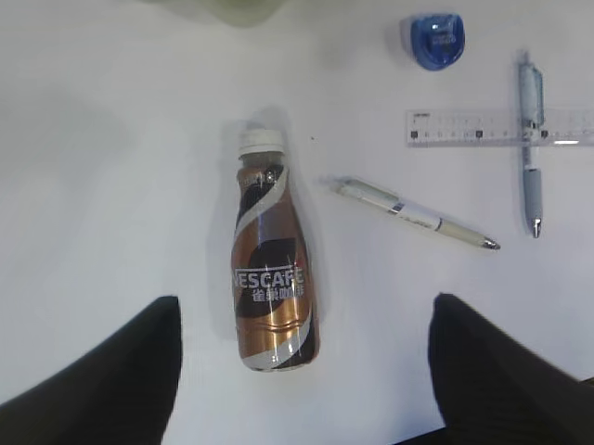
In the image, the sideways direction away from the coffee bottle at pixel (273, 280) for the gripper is right.
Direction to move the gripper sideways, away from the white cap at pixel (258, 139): right.
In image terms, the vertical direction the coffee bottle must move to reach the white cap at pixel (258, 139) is up.
